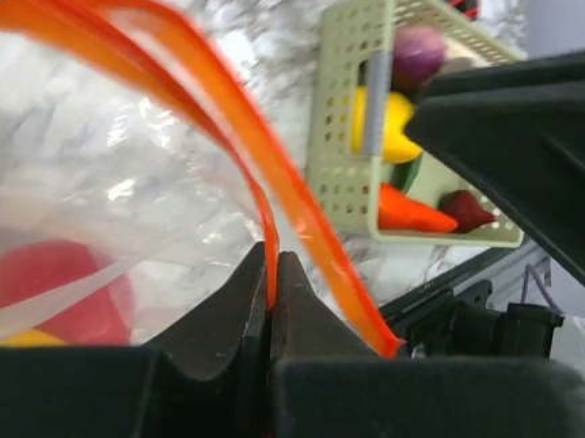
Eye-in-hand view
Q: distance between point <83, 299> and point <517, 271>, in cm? 67.0 cm
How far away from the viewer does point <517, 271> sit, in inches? 31.5 in
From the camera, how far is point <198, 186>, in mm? 388 mm
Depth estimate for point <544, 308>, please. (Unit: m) 0.583 m
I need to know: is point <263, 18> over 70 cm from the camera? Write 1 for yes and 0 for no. 0
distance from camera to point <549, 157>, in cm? 14.0 cm
